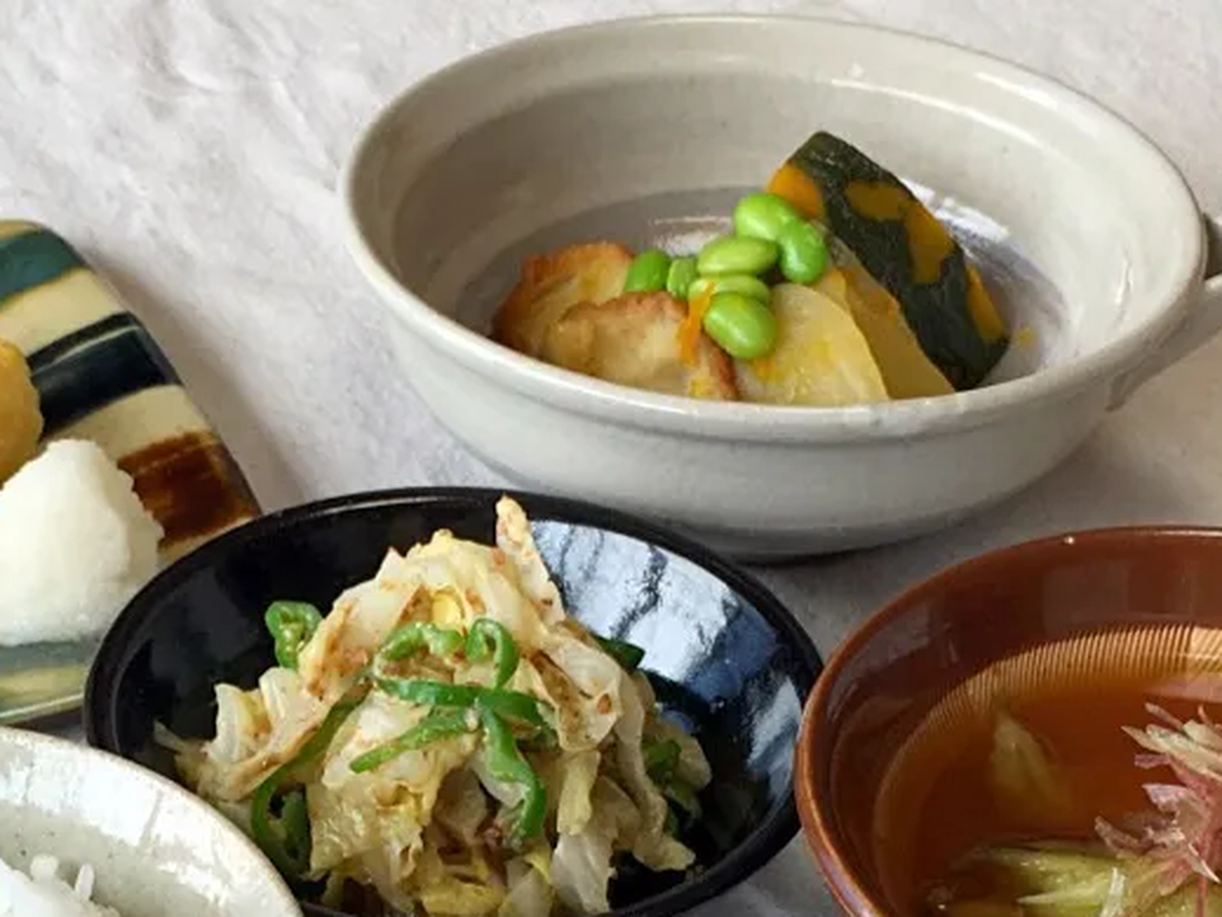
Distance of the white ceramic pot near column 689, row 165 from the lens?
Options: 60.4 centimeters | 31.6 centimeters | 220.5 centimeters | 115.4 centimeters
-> 60.4 centimeters
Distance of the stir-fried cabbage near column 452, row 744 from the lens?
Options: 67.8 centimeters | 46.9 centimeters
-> 46.9 centimeters
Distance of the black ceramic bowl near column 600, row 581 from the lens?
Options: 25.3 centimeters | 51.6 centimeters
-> 51.6 centimeters
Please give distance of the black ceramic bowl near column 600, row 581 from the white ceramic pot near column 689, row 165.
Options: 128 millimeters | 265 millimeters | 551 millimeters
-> 128 millimeters
